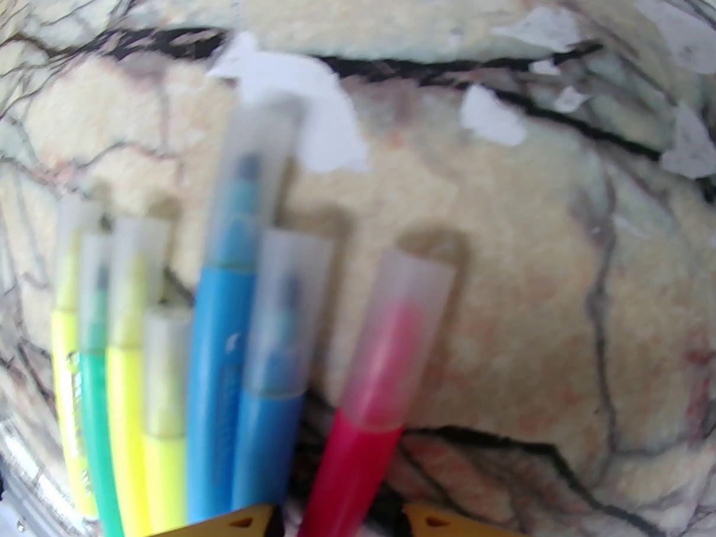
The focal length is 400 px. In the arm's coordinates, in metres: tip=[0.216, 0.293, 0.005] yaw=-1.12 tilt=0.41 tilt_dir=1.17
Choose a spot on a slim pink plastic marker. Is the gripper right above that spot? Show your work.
Slim pink plastic marker: pixel (361, 455)
Where the gripper would land: (350, 491)
Error right in the image: about 0.005 m
Error up in the image: about 0.017 m
Image right, in the arm's axes = (cos(yaw), sin(yaw)) = (cos(-1.12), sin(-1.12)) = (0.436, -0.900)
Image up, in the arm's axes = (-sin(yaw), cos(yaw)) = (0.900, 0.436)
Move = error right * image right + error up * image up = 0.005 * (0.436, -0.900) + 0.017 * (0.900, 0.436) = (0.017, 0.003) m
Target = tip + move = (0.216, 0.293) + (0.017, 0.003) = (0.233, 0.296) m
Distance to move = sqrt(0.017^2 + 0.003^2) = 0.017 m
Lined up (within 0.02 m)? 0.017 < 0.02, so yes
